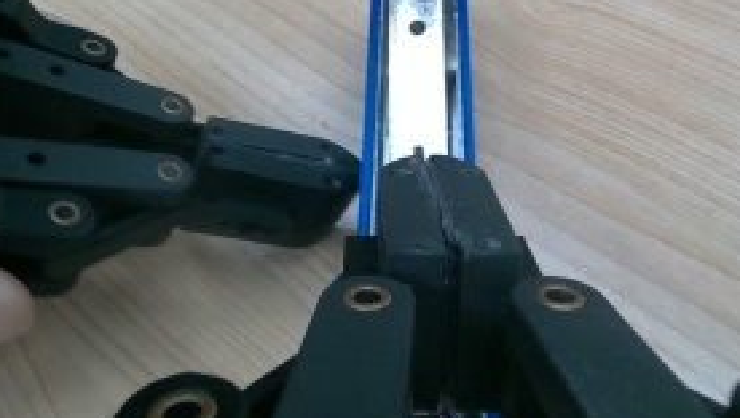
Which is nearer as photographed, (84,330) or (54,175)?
(54,175)

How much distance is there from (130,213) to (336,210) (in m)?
0.046

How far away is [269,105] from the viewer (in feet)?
0.605

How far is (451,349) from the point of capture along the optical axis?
8.0 centimetres

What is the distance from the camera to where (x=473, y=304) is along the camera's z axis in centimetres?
7.7

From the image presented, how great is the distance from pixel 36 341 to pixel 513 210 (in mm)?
133

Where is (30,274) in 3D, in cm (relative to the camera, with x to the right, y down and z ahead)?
(-6.0, 1.2, 10.6)

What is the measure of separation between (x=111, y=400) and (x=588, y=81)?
15.7 cm

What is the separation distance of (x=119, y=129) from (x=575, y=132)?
119 mm

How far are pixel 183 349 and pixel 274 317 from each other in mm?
25

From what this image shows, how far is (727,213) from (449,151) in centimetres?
8.3

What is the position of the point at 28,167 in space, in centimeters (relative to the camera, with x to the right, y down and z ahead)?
(-5.9, -0.7, 10.2)

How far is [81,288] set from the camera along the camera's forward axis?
0.540 ft

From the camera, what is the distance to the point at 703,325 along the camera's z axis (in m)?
0.135

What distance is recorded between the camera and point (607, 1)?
0.604 feet

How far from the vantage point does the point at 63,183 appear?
103 mm

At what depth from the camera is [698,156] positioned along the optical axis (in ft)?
0.507

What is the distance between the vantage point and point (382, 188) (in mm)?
92

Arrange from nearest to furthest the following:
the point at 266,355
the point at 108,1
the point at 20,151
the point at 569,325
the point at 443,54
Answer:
the point at 569,325 → the point at 20,151 → the point at 443,54 → the point at 266,355 → the point at 108,1

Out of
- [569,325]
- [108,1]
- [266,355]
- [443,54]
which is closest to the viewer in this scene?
[569,325]

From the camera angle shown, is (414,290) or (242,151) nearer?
(414,290)

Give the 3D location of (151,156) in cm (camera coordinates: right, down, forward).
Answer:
(-4.3, -1.0, 11.6)
